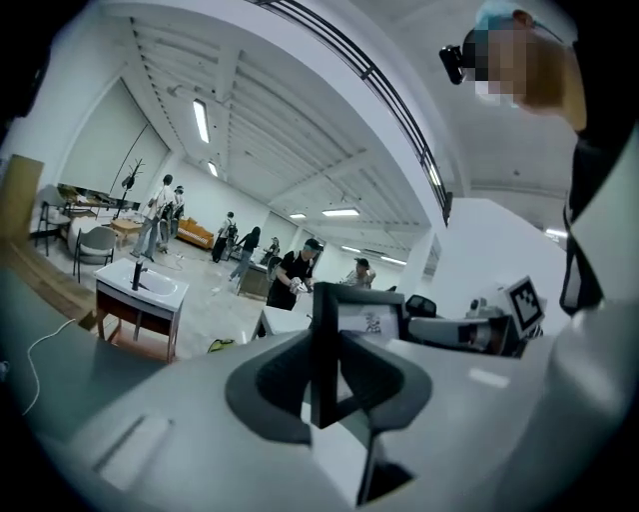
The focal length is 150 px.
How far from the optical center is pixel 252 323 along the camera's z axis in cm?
219.4

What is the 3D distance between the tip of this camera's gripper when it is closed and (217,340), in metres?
1.54

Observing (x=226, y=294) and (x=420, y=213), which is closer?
(x=420, y=213)

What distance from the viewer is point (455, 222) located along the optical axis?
2556 millimetres

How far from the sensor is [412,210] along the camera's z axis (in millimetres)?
2001

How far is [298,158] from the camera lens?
238.2 centimetres

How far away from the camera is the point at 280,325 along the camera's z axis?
1.14 m

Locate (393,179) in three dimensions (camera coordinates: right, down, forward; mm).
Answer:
(838, -897, 1600)

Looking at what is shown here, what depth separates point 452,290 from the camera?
2.27 m

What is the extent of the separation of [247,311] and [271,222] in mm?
3272

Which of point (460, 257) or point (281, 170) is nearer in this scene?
point (460, 257)

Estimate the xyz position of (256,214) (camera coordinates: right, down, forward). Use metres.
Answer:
(-2.469, -1.451, 5.112)

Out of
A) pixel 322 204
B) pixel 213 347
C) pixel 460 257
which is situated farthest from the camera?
pixel 322 204

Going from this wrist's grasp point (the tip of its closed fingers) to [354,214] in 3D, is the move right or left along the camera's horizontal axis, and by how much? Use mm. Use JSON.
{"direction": "right", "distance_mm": 614}

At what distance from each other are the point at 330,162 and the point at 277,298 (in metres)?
2.17

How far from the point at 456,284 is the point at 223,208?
6.71 meters

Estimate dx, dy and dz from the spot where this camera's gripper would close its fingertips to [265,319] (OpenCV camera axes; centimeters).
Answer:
(-51.7, 51.3, 108.5)

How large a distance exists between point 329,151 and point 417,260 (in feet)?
6.97

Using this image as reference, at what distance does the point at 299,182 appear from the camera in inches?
129.37

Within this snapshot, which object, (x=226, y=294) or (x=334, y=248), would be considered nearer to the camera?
(x=226, y=294)

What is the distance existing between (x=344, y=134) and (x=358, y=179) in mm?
876

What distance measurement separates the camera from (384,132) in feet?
3.87

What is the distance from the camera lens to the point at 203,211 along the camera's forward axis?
166.66 inches

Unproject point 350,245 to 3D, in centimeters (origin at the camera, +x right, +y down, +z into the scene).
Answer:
(100.0, -32.5, 548.6)

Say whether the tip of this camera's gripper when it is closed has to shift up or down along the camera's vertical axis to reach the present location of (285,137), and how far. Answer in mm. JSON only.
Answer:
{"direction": "up", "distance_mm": 1841}

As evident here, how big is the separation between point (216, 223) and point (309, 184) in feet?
12.58

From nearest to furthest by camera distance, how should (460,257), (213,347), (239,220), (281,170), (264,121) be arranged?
(213,347) → (264,121) → (460,257) → (281,170) → (239,220)
